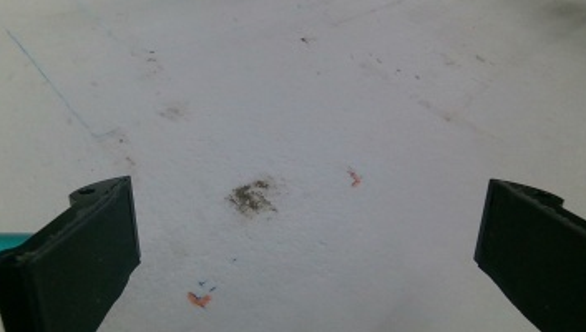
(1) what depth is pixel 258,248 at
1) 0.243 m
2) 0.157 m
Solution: 2)
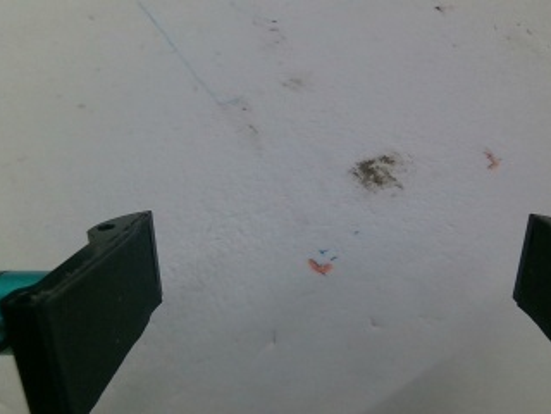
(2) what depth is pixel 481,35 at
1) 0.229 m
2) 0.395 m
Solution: 1)
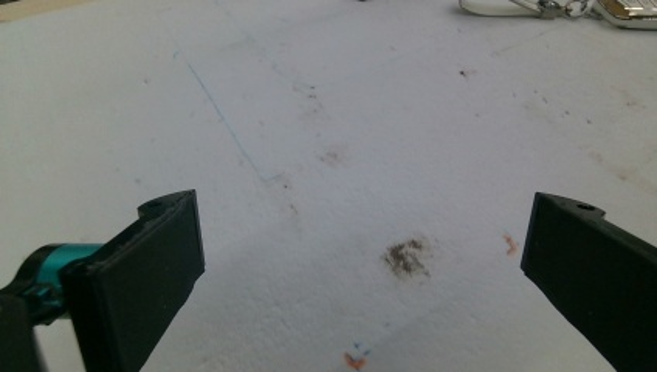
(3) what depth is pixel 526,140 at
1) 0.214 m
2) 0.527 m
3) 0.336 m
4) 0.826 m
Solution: 1)
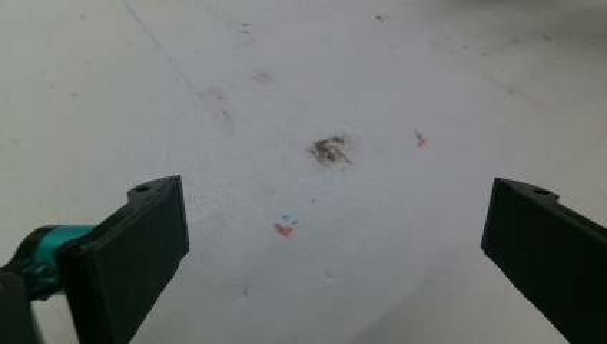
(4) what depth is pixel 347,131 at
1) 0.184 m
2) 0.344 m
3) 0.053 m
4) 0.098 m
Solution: 1)
